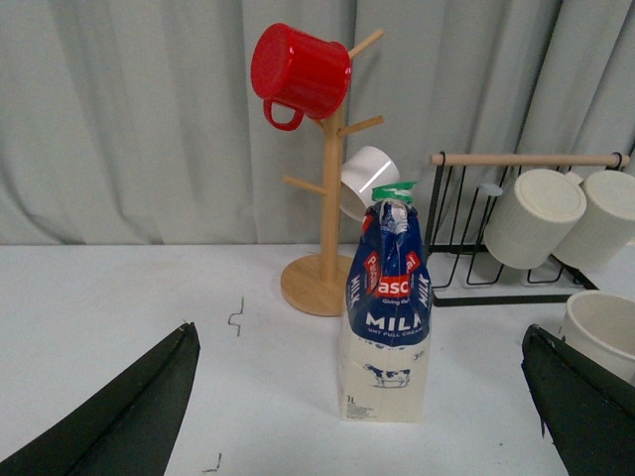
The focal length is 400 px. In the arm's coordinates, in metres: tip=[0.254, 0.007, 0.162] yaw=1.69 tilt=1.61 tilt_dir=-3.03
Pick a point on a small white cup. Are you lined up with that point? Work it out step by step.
Small white cup: pixel (534, 215)
Spot straight below the gripper: below the picture
Error right in the picture ≈ 0.222 m
Error up in the picture ≈ 0.294 m
Picture right, in the arm's axes = (cos(yaw), sin(yaw)) = (cos(1.69), sin(1.69)) = (-0.119, 0.993)
Picture up, in the arm's axes = (-sin(yaw), cos(yaw)) = (-0.993, -0.119)
Move = error right × picture right + error up × picture up = 0.222 × (-0.119, 0.993) + 0.294 × (-0.993, -0.119) = (-0.318, 0.185) m
Goal = tip + move = (0.254, 0.007) + (-0.318, 0.185) = (-0.064, 0.192) m
Distance to move = √((-0.318)² + 0.185²) = 0.368 m
Lined up (within 0.02 m)? 0.368 ≥ 0.02, so no
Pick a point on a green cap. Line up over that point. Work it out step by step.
Green cap: pixel (400, 190)
Spot straight below the gripper: below the picture
Error right in the picture ≈ 0.054 m
Error up in the picture ≈ 0.194 m
Picture right, in the arm's axes = (cos(yaw), sin(yaw)) = (cos(1.69), sin(1.69)) = (-0.119, 0.993)
Picture up, in the arm's axes = (-sin(yaw), cos(yaw)) = (-0.993, -0.119)
Move = error right × picture right + error up × picture up = 0.054 × (-0.119, 0.993) + 0.194 × (-0.993, -0.119) = (-0.199, 0.031) m
Goal = tip + move = (0.254, 0.007) + (-0.199, 0.031) = (0.055, 0.038) m
Distance to move = √((-0.199)² + 0.031²) = 0.201 m
Lined up to begin with (within 0.02 m)? 0.201 ≥ 0.02, so no
